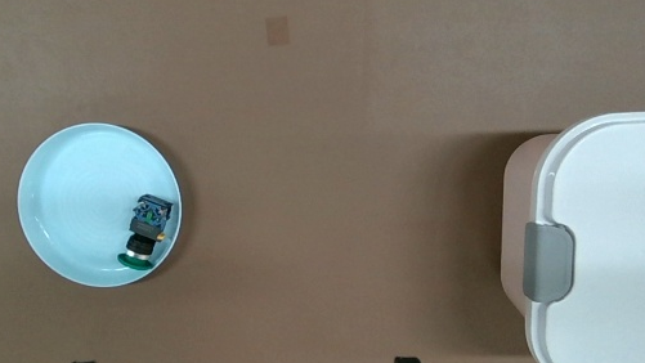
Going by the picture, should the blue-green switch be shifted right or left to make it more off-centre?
left
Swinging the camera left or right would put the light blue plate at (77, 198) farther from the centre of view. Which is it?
right
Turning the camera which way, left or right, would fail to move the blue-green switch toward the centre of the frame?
right
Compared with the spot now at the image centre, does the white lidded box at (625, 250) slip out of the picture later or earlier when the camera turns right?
later
